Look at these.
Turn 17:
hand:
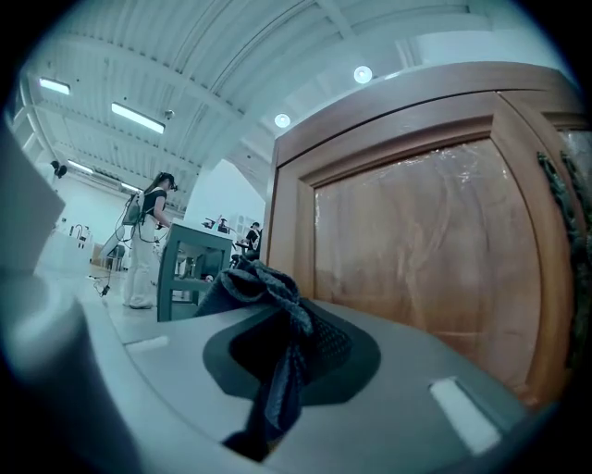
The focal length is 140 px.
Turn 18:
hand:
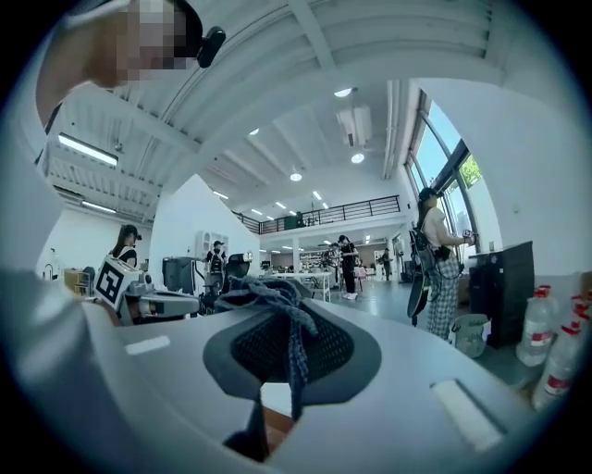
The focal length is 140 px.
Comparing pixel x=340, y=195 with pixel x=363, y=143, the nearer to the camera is pixel x=363, y=143.
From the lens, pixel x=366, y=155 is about 5.217 m away.
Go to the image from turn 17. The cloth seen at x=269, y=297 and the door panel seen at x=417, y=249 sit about 0.099 m from each other.
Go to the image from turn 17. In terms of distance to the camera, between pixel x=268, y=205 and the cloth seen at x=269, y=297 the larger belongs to pixel x=268, y=205.
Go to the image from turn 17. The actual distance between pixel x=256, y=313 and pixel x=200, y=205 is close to 3.576 m.
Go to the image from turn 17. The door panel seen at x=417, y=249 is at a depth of 0.072 m.
